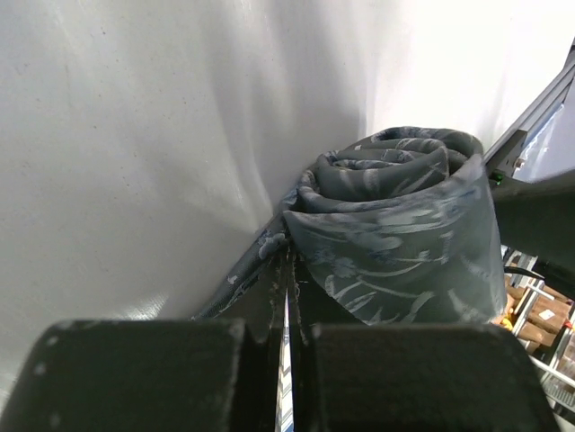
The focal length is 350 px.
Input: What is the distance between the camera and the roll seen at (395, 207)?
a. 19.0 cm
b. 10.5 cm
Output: b. 10.5 cm
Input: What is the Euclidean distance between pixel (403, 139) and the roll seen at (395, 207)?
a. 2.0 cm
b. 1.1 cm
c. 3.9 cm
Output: c. 3.9 cm
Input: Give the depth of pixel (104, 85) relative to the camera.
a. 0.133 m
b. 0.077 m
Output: b. 0.077 m
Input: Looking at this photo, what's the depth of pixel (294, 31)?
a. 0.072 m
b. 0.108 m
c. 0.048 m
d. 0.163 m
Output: b. 0.108 m
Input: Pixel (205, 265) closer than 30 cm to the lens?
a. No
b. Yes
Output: b. Yes
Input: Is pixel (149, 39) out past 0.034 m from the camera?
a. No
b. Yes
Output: b. Yes
